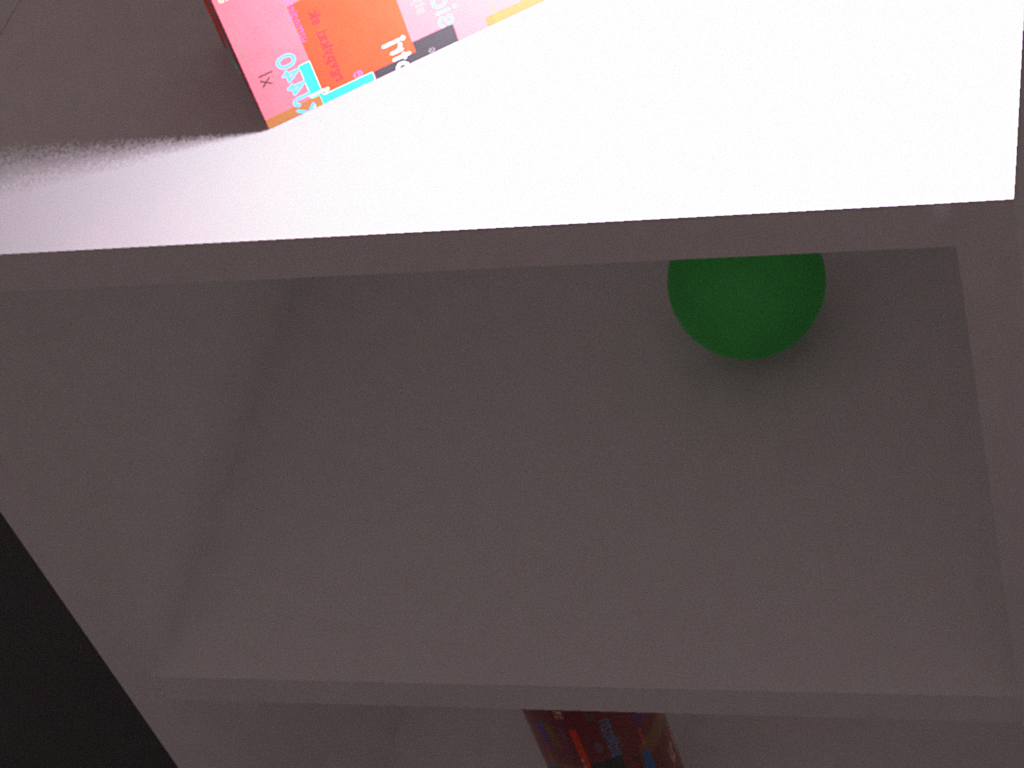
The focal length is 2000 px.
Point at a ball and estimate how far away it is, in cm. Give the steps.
Position in the image: (747, 301)
Opposite edges: (673, 311), (822, 304)
Size in the image = sqrt((822 - 673)**2 + (311 - 304)**2) = 149 px
True size ~ 5.2 cm
Depth = focal length * true size / size in the image = 2000 * 5.2 / 149 = 69.8 cm
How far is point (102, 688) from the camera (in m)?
1.269
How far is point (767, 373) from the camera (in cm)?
72.2
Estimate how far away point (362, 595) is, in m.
0.701
